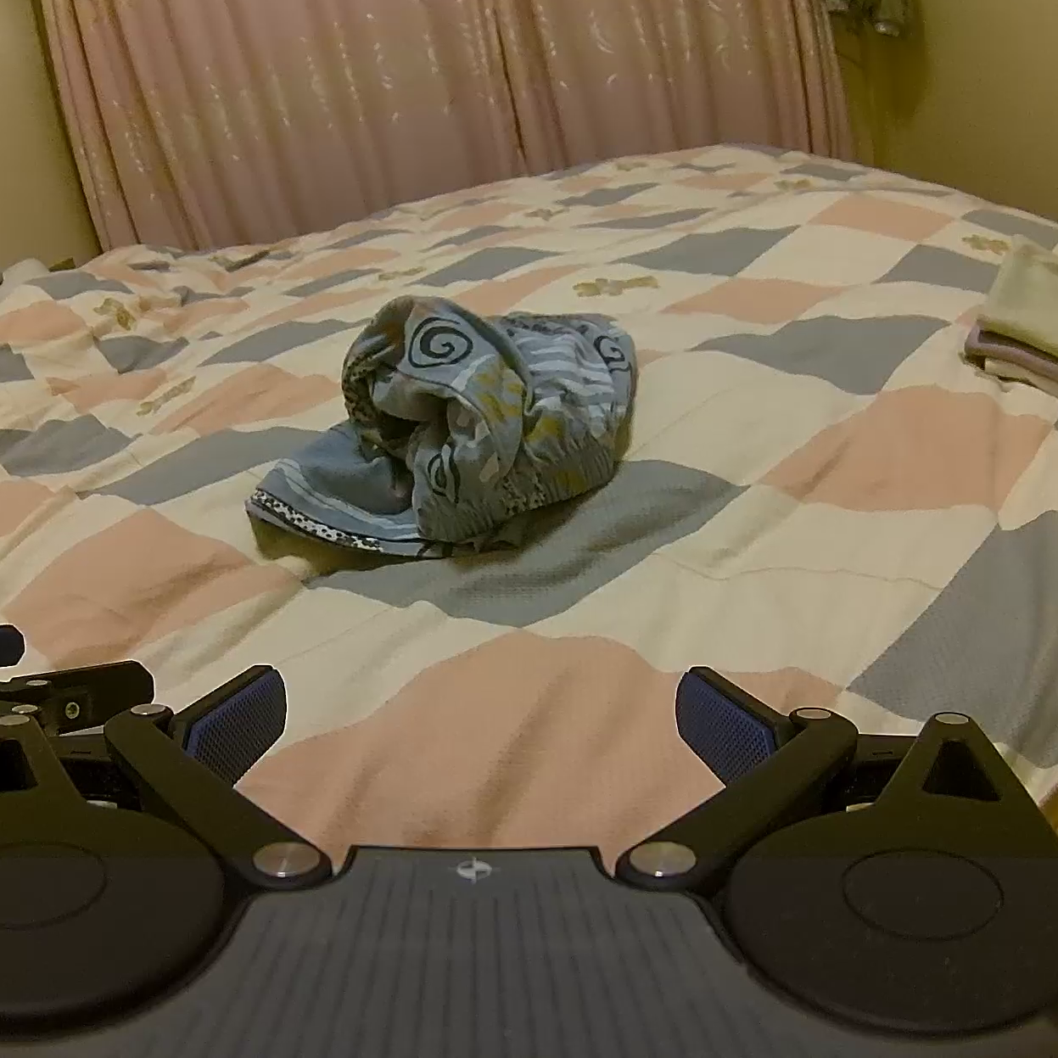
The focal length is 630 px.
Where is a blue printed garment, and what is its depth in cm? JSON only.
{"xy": [474, 423], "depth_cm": 27.0}
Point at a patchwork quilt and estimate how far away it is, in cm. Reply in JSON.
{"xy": [847, 519], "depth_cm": 25.5}
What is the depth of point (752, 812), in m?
0.062
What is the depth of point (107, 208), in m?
1.738
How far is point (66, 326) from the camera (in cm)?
74.5
